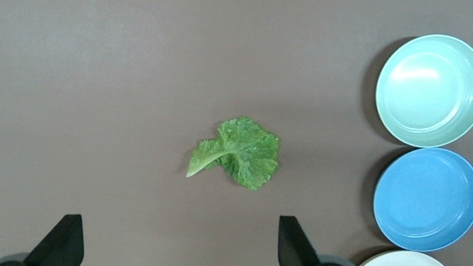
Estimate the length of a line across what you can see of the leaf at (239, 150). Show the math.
Physical span ≈ 13.8 cm
Opposite edges: (200, 143), (275, 158)
Span in pixels = √((275 − 200)² + (158 − 143)²) = 76 px
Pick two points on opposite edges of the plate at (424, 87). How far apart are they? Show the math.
Physical span ≈ 19.5 cm
Opposite edges: (424, 36), (424, 147)
Span in pixels = 147 − 36 = 111 px
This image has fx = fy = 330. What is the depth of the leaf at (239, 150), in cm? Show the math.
Distance from the camera = focal length × physical span ÷ span in pixels = 330 × 13.8 ÷ 76 = 59.9 cm
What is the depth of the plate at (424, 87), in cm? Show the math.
Distance from the camera = focal length × physical span ÷ span in pixels = 330 × 19.5 ÷ 111 = 58.0 cm
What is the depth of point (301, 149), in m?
0.61
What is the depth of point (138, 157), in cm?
60.5
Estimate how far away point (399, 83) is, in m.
0.59
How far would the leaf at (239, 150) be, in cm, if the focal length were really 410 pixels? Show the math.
Distance from the camera = focal length × physical span ÷ span in pixels = 410 × 13.8 ÷ 76 = 74.4 cm
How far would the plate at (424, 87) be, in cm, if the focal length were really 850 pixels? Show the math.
Distance from the camera = focal length × physical span ÷ span in pixels = 850 × 19.5 ÷ 111 = 149.3 cm
